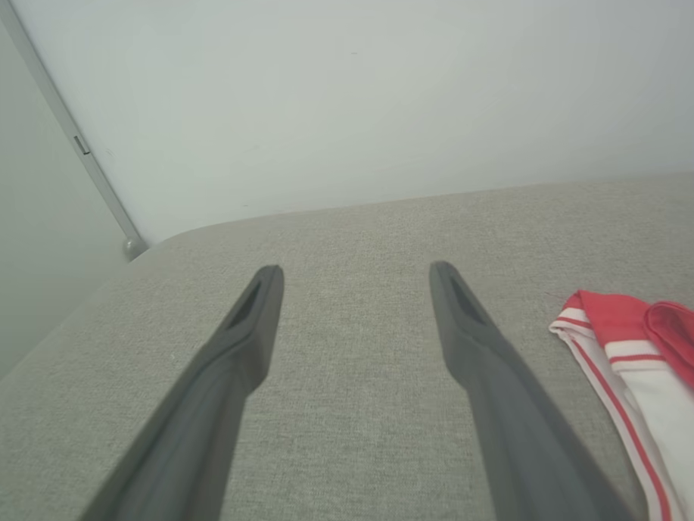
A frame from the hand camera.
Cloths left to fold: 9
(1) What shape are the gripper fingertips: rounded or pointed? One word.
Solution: Rounded
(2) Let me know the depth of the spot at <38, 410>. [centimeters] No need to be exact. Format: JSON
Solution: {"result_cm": 29}
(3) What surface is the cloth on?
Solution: A gray, fabric-textured surface
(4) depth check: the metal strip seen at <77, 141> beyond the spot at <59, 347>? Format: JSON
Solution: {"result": true}
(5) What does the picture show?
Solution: Two gray gripper fingers reach over a gray fabric-like surface, with a red and white striped cloth at the right.
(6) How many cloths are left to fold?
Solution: There are 9 cloths left to fold.
